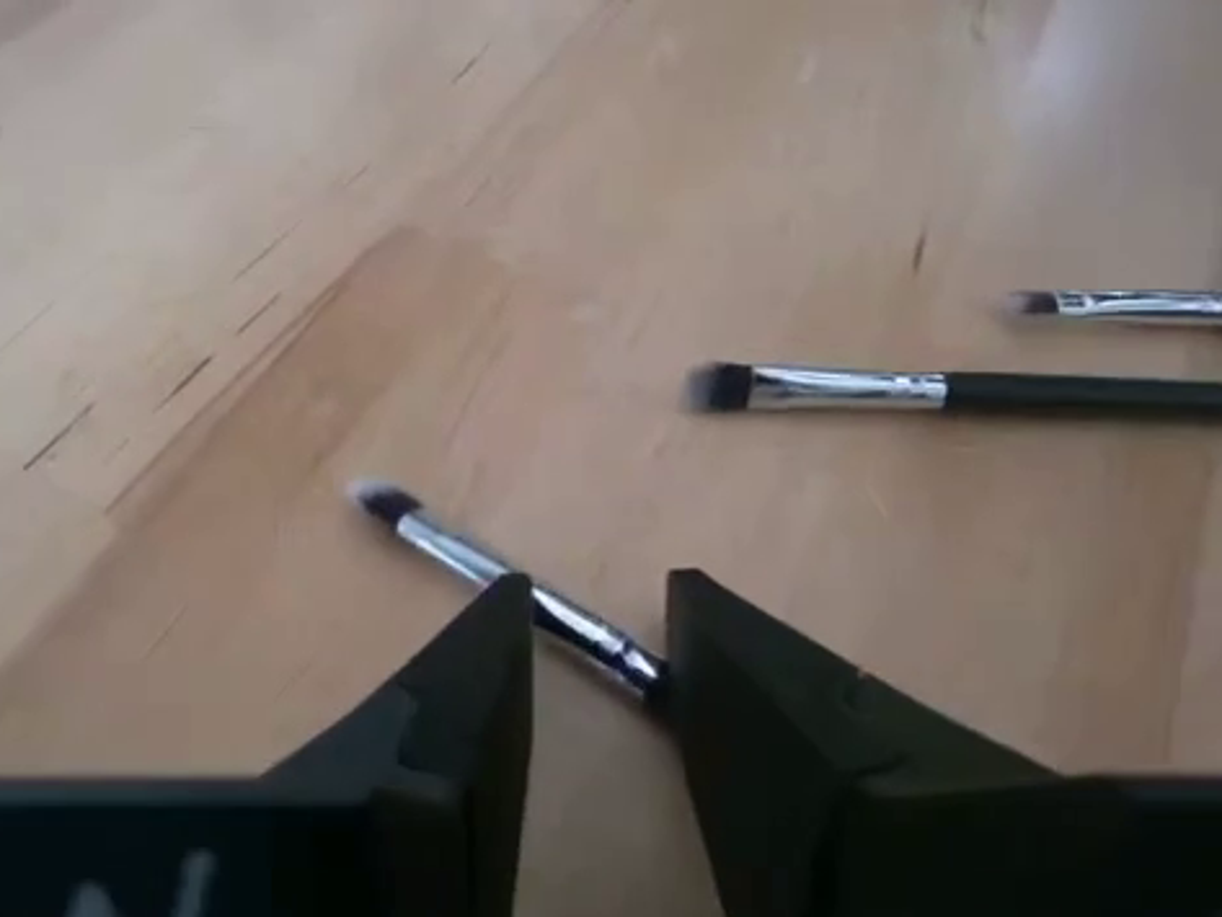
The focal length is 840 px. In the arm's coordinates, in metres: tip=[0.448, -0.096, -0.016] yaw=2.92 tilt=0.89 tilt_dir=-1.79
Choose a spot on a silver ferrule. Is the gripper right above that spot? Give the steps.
Silver ferrule: at (468, 556)
Where the gripper would land: (603, 618)
Error right in the image ~ -0.017 m
Error up in the image ~ 0.002 m
Image right, in the arm's axes = (cos(yaw), sin(yaw)) = (cos(2.92), sin(2.92)) = (-0.976, 0.220)
Image up, in the arm's axes = (-sin(yaw), cos(yaw)) = (-0.220, -0.976)
Move = error right * image right + error up * image up = -0.017 * (-0.976, 0.220) + 0.002 * (-0.220, -0.976) = (0.016, -0.006) m
Goal = tip + move = (0.448, -0.096) + (0.016, -0.006) = (0.464, -0.102) m
Distance to move = sqrt(0.016**2 + (-0.006)**2) = 0.017 m
Lined up (within 0.02 m)? 0.017 < 0.02, so yes
